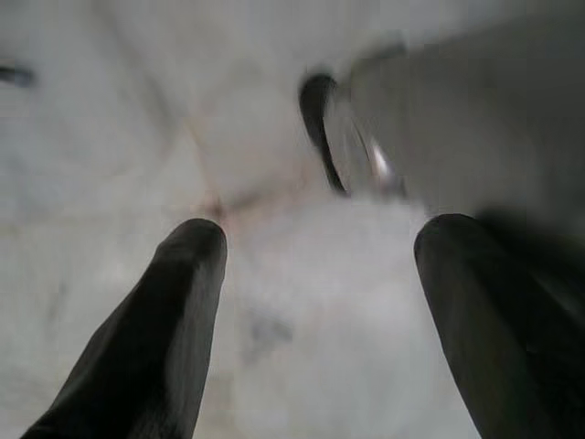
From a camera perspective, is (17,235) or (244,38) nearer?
(244,38)

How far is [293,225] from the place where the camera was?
0.611m

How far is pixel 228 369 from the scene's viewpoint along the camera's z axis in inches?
26.87

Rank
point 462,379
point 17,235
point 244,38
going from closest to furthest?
point 462,379 → point 244,38 → point 17,235

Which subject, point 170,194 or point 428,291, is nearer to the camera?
point 428,291

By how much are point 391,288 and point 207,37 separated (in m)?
0.499

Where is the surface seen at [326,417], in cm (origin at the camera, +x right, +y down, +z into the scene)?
(5.9, 37.4, 69.9)

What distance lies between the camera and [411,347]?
657 millimetres

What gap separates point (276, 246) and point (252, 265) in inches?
2.13

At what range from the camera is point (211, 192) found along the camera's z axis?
604 millimetres

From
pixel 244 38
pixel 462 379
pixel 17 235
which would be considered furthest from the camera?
pixel 17 235

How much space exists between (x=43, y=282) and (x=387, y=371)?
0.651 metres

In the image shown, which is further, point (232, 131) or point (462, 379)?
point (232, 131)

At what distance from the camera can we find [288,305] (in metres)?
0.643

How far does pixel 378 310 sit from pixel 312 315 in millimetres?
117

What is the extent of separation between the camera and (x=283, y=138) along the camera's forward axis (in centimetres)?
57.8

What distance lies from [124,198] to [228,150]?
0.195 metres

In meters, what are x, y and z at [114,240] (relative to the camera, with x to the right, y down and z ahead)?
(-0.315, 0.031, 0.632)

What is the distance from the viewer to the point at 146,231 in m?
0.625

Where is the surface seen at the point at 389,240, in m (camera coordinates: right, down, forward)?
(0.156, 0.030, 0.609)

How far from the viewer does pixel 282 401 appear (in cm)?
69.3

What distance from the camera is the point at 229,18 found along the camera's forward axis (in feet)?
1.759

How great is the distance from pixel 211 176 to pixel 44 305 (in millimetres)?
412
